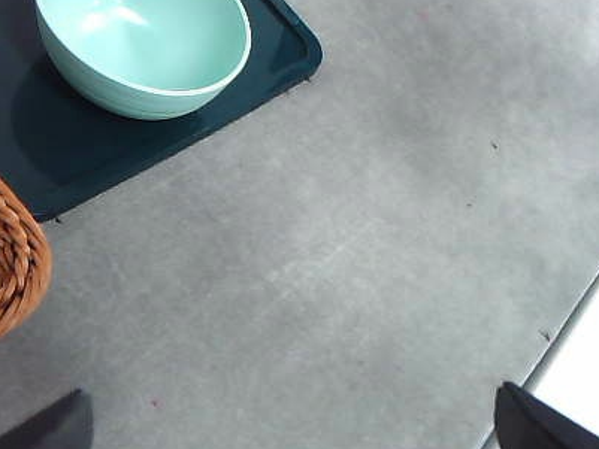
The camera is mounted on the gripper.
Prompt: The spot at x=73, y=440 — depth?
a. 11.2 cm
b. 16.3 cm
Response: a.

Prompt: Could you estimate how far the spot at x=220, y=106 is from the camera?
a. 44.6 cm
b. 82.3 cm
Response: a.

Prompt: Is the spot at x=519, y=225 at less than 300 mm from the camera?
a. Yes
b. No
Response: b.

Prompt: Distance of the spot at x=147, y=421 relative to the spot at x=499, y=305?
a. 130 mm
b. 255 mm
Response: b.

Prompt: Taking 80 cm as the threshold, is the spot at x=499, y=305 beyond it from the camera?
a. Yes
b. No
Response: b.

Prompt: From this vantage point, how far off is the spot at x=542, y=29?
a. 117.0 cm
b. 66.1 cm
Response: b.

